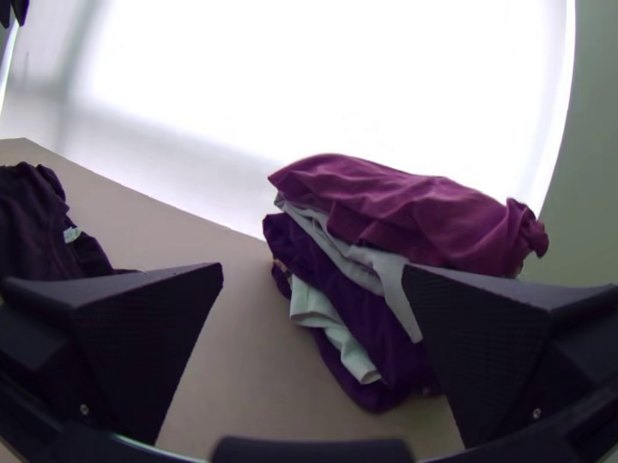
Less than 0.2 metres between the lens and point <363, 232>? no
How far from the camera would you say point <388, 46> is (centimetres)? 53.2 centimetres
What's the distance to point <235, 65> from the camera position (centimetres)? 56.7 centimetres
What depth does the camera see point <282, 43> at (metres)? 0.545 metres
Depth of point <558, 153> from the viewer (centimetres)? 54.2 centimetres
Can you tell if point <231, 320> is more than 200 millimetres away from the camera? yes
